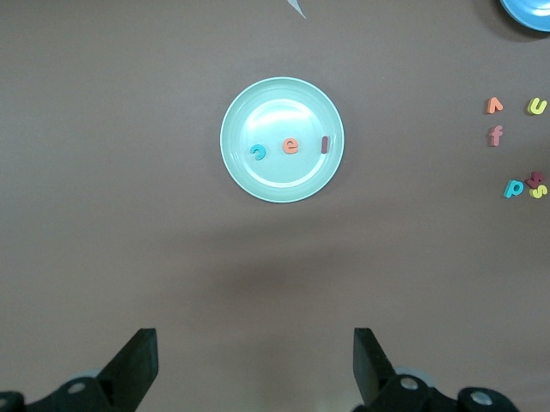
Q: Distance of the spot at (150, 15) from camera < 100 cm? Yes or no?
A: yes
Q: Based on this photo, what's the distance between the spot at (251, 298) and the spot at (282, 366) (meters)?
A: Best guess: 0.151 m.
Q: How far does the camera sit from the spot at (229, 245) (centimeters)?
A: Maybe 58.4 cm.
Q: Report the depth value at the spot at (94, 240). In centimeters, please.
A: It's about 57.8 cm away.
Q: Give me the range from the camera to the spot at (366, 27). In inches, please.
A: Somewhere near 20.7 in.
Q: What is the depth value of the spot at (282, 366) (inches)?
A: Depth: 24.7 in.
